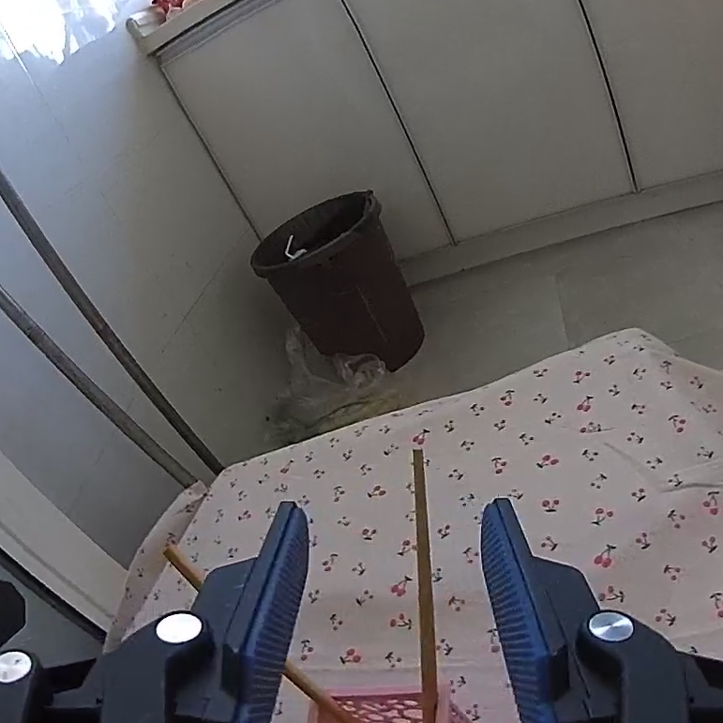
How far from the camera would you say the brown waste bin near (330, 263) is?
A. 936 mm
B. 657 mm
A. 936 mm
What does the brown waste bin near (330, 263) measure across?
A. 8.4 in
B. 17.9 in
A. 8.4 in
